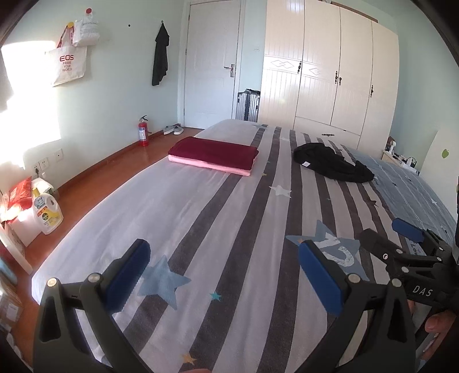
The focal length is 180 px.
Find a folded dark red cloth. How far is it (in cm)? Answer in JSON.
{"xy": [213, 151], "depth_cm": 63.0}
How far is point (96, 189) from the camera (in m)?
1.166
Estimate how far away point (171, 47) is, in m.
1.794
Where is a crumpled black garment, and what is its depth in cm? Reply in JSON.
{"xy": [334, 162], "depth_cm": 66.6}
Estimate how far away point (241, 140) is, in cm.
86.8
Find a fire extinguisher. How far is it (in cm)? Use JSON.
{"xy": [143, 132], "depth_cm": 185.8}
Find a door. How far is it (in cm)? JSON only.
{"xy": [212, 63], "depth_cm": 199.9}
